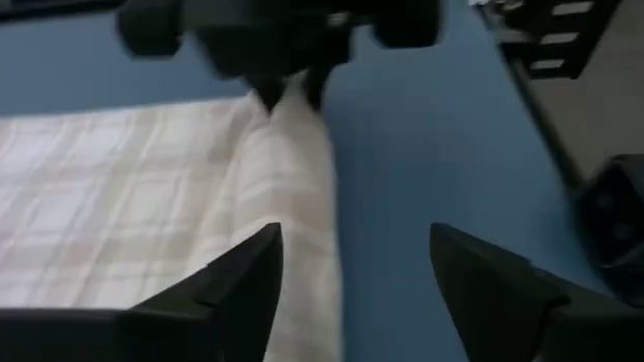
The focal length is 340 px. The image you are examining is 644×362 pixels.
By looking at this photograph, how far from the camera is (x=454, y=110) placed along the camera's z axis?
0.285 meters

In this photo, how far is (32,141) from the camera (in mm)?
305

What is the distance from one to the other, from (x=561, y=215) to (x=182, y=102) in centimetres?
32.6

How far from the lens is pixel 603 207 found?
18.2 cm

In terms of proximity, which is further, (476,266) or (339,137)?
(339,137)

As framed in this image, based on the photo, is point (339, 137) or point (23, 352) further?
point (339, 137)

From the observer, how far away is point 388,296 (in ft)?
0.605

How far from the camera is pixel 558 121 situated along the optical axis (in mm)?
266

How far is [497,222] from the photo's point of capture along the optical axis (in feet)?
0.690

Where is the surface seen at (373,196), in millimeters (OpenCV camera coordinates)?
(35, 11, 231)

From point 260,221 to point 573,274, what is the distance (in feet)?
0.584

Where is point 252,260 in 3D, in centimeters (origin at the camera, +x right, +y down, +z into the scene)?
(-1.6, 1.8, 7.7)

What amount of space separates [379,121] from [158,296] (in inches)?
9.68

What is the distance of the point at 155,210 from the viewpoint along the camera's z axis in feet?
0.783

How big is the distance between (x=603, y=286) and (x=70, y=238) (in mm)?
331

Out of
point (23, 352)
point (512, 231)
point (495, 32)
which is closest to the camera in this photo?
point (23, 352)

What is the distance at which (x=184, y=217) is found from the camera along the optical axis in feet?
0.764

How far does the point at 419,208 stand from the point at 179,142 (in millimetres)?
204

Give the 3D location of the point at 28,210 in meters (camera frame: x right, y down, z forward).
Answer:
(-0.219, 0.022, 0.249)

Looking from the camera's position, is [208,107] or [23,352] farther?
[208,107]

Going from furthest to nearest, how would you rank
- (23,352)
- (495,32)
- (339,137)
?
(495,32), (339,137), (23,352)

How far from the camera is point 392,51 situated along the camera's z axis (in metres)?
0.360

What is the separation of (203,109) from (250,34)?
0.185 metres
